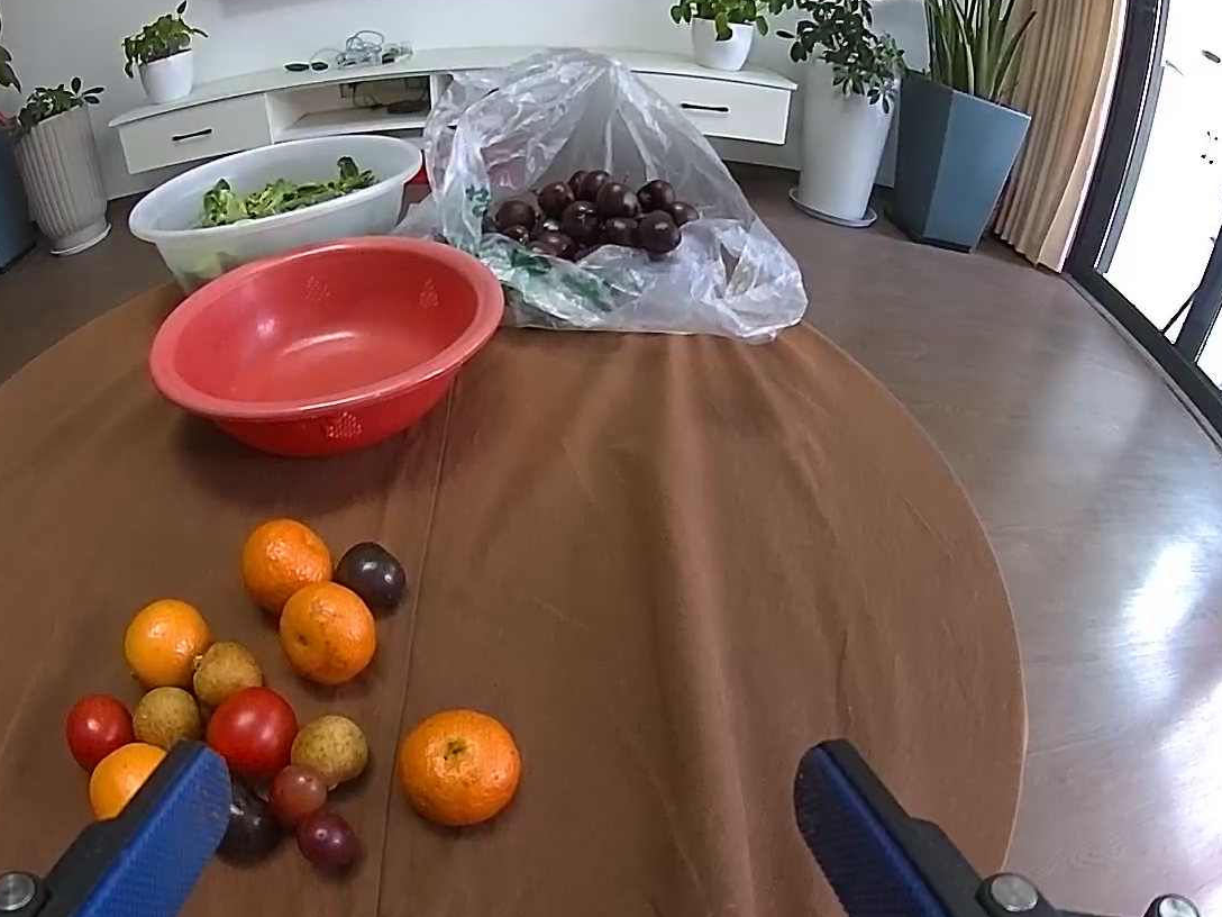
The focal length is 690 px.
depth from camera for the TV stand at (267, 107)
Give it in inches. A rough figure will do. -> ~64 in.
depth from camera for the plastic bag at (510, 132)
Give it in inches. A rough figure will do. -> ~16 in.
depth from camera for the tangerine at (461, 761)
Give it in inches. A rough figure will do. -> ~8 in.
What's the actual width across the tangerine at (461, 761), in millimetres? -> ~39 mm.
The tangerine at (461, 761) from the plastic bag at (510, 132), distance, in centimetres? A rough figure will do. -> ~41 cm.
